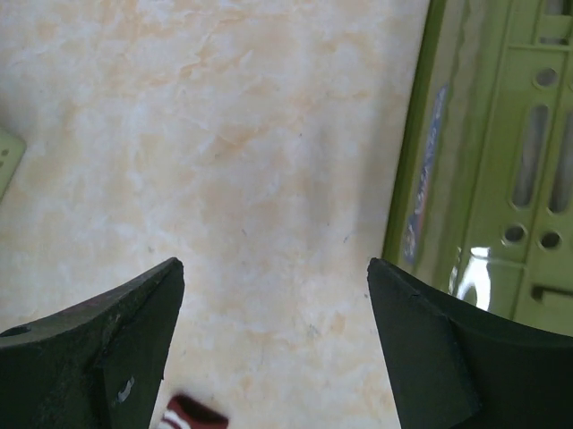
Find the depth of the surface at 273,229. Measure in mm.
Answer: That's 345mm.
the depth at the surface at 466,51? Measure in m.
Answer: Somewhere near 0.195m.
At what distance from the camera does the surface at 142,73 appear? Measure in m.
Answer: 0.373m from the camera.
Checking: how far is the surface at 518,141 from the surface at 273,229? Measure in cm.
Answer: Estimated: 22.2cm.
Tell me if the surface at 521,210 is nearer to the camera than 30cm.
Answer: Yes.
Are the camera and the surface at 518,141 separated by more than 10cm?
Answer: Yes.
